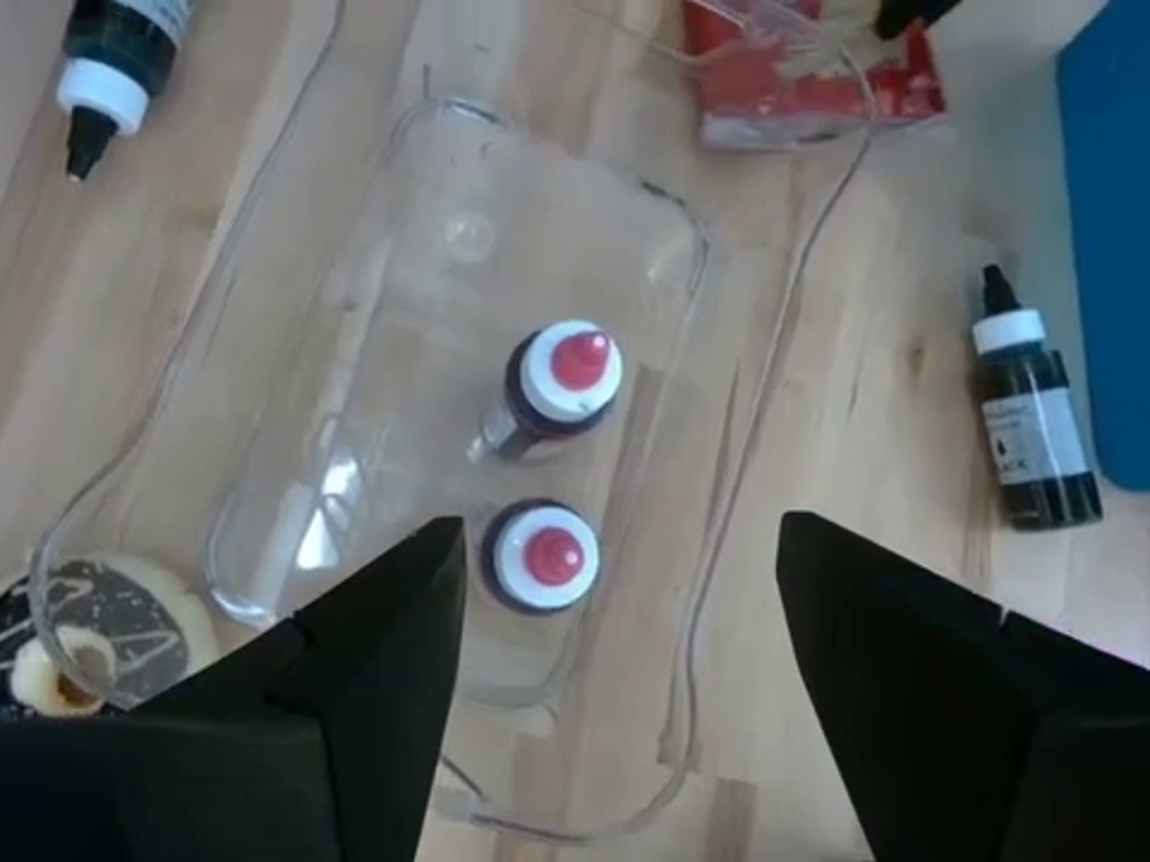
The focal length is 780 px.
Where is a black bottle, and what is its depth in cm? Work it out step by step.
Location: (1052, 501)
Opposite edges: (993, 268), (1059, 528)
Size in pixels = sqrt((1059 - 993)**2 + (528 - 268)**2) = 268 px
True size ~ 11.9 cm
Depth = focal length * true size / size in pixels = 780 * 11.9 / 268 = 34.6 cm
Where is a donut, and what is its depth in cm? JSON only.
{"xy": [130, 623], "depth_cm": 25.0}
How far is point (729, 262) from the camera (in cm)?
34.5
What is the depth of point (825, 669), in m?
0.091
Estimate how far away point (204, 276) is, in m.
0.298
